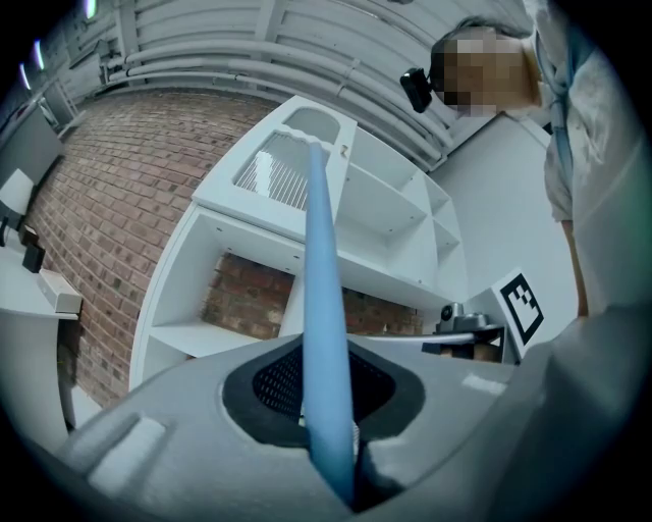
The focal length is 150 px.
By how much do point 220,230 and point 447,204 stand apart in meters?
1.096

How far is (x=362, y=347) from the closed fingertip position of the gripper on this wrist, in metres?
0.029

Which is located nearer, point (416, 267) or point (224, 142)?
point (416, 267)

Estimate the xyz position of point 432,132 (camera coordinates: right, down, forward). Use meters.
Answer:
(0.852, -0.993, 0.848)

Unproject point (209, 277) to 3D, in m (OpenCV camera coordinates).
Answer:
(-0.341, 0.057, 0.397)

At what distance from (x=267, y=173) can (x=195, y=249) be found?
9.20 inches

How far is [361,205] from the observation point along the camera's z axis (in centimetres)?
60.0

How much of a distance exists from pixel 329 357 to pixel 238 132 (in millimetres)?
1140

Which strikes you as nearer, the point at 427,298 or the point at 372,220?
the point at 427,298

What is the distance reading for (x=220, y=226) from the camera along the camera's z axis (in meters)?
0.285

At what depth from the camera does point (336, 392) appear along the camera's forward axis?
0.214 ft

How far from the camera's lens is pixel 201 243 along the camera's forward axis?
0.965 feet

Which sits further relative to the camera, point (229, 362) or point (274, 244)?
point (274, 244)

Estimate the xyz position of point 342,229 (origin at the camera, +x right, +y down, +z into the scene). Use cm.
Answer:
(8.4, -12.5, 65.8)

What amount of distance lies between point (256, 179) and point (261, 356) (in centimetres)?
34.5

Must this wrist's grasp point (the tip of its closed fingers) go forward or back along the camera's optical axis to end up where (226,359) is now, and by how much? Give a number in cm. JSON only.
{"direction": "back", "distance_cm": 4.4}

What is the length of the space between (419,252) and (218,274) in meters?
0.759

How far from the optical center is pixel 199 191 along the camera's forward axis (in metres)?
0.243

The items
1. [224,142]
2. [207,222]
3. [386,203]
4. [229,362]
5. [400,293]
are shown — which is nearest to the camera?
[229,362]

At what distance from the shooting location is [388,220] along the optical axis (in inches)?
25.31

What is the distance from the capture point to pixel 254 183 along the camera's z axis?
0.985 ft

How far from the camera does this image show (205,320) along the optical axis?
436 mm

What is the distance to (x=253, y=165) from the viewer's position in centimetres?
31.3

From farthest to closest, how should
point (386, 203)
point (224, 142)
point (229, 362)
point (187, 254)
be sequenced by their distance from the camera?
point (224, 142) → point (386, 203) → point (187, 254) → point (229, 362)

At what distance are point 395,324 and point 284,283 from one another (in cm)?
58.6

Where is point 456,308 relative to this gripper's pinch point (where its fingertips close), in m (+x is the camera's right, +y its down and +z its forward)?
(0.133, -0.001, 0.019)

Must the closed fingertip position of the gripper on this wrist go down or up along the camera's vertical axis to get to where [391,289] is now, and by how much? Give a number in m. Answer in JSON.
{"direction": "down", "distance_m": 0.048}
